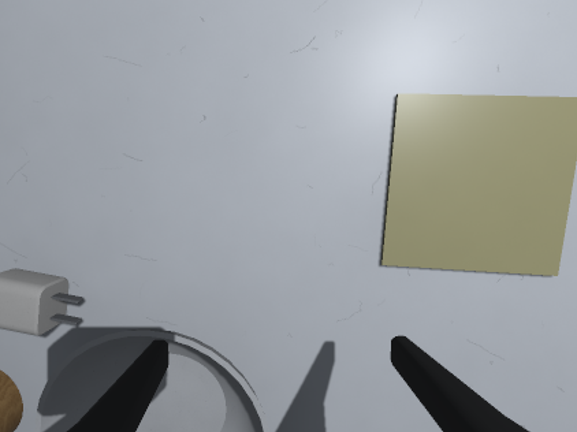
<question>Tell me the sideways offset of the tile at pixel (480, 182) relative to the end effector. Measure in cm.</question>
<answer>Right: 10.6 centimeters</answer>
<question>Is the arm lined up on the point at (255, 107), give or take 5 centimeters?</question>
<answer>No</answer>
<question>Tell me whether the jaws would still fall short of the tile at pixel (480, 182) once pushed 11 centimeters along their axis.</question>
<answer>No</answer>
<question>Would moving the gripper 11 centimeters in its pointing direction leave it still before the bowl at pixel (181, 421)?</question>
<answer>No</answer>
<question>Compute the left/right, up/down and forward/back components of the move to the plug at pixel (26, 301), in the hand frame. Measure in cm.</question>
<answer>Left: 13.1 centimeters, up: 0.4 centimeters, forward: 4.7 centimeters</answer>
<question>From the wrist camera view, how far is the point at (460, 21) from the fingertips, in cm?</question>
<answer>18.1 centimeters</answer>
<question>How far are the gripper fingertips from the point at (28, 119), in cm?</question>
<answer>18.9 centimeters</answer>
<question>Work out how much the end effector should move sideways and vertically to point at the bowl at pixel (181, 421). Measure in cm.</question>
<answer>Left: 5.5 centimeters, down: 7.7 centimeters</answer>
